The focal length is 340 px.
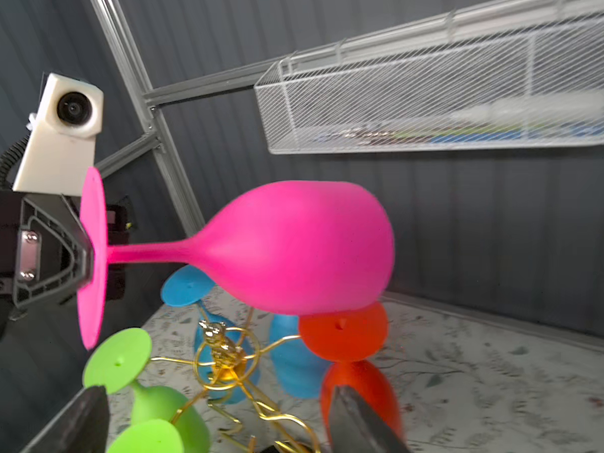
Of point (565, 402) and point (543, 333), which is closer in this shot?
point (565, 402)

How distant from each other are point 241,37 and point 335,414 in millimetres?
655

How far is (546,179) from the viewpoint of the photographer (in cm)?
55.4

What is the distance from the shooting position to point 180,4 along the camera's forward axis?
2.068 feet

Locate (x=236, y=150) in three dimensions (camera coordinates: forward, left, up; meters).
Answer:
(0.779, 0.158, 0.168)

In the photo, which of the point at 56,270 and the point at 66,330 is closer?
the point at 56,270

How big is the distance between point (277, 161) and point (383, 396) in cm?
49.7

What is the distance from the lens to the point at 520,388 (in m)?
0.58

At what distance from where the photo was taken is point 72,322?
0.70 meters

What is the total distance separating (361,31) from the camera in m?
0.53

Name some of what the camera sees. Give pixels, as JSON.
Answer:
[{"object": "pink wine glass", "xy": [299, 246]}]

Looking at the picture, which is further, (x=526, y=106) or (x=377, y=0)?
(x=377, y=0)

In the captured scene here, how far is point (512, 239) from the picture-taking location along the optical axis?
62.3 centimetres

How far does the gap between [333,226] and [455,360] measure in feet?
1.73

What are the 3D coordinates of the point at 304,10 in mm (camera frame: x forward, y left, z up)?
(546, 1, 324)

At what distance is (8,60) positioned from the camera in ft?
1.76

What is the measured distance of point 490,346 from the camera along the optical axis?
2.098 feet

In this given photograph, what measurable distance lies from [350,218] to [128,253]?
12.1 centimetres
